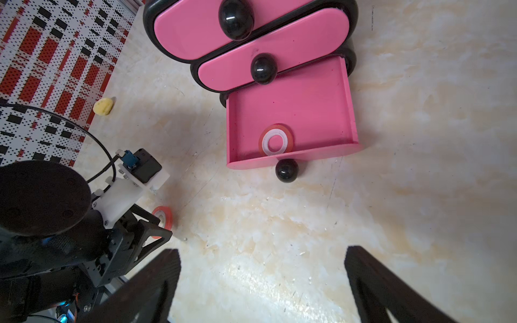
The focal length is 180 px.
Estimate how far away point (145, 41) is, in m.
0.590
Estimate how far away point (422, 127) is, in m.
0.212
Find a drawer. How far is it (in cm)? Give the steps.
Location: (311, 37)
Opposite edges: (205, 85), (348, 21)
Span in pixels = √((348 − 205)² + (85 − 21)²) = 157 px
True span ≈ 17.5 cm
Depth = focal length × true span ÷ span in pixels = 180 × 17.5 ÷ 157 = 20.1 cm
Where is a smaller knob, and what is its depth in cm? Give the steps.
Location: (264, 69)
Opposite edges: (251, 69), (277, 69)
Span in pixels = 277 − 251 = 26 px
True span ≈ 3.0 cm
Depth = focal length × true span ÷ span in pixels = 180 × 3.0 ÷ 26 = 20.8 cm
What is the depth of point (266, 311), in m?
0.230
